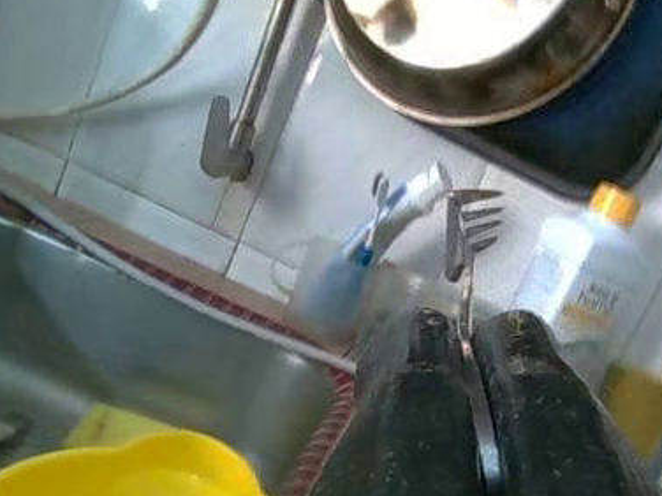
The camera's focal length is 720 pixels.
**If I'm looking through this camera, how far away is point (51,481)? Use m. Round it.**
0.23 m.

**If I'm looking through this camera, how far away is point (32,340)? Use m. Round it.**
0.66 m.

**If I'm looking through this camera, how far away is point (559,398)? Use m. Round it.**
0.07 m.

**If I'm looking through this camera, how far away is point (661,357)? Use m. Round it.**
0.63 m.

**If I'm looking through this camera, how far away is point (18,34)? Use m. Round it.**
0.73 m.

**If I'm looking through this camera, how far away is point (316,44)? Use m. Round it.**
0.67 m.

